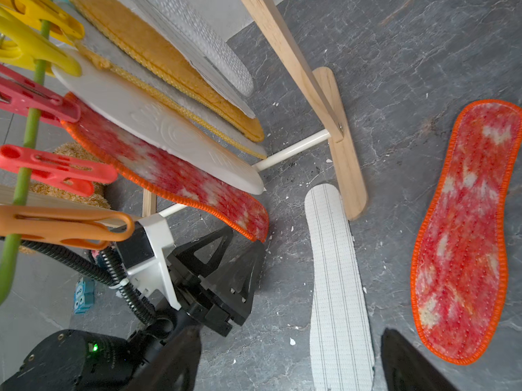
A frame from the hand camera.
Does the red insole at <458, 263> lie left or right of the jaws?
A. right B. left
A

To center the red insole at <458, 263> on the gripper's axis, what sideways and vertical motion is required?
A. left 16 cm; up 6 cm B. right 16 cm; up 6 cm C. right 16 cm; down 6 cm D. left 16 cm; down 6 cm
C

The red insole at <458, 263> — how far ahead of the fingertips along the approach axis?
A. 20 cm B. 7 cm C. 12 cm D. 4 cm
C

